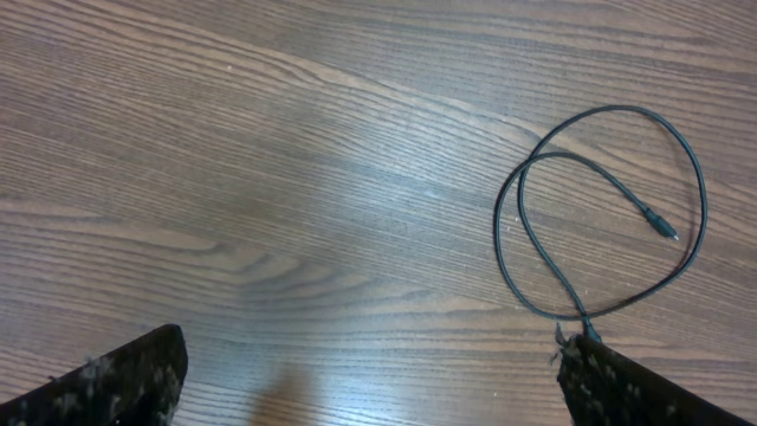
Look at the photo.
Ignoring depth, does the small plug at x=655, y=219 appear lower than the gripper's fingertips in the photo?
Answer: No.
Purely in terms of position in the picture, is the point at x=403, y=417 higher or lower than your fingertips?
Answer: Lower.
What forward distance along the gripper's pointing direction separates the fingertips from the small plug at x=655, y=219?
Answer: 244 mm.
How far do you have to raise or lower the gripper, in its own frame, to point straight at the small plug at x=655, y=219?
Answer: 88 mm down.
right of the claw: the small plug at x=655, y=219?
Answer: Yes.
